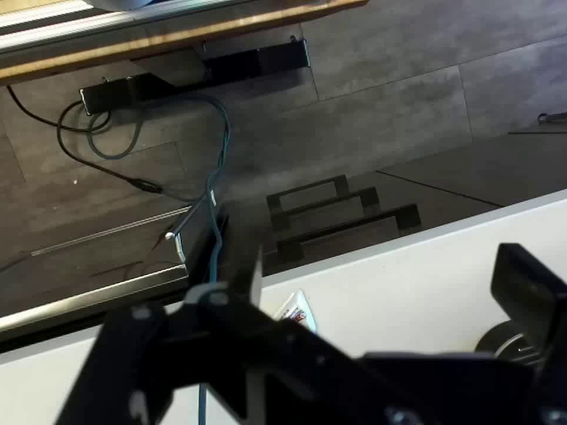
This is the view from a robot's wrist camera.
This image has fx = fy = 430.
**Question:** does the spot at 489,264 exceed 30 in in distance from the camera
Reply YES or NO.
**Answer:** NO

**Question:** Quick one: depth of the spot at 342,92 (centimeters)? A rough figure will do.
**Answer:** Approximately 136 cm

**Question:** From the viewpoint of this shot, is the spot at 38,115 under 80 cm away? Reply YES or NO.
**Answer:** NO

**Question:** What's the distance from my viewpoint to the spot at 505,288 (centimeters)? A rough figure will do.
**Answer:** Approximately 15 cm

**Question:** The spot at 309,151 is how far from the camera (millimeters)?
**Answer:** Approximately 1381 mm

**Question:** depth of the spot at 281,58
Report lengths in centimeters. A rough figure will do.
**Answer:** Approximately 129 cm

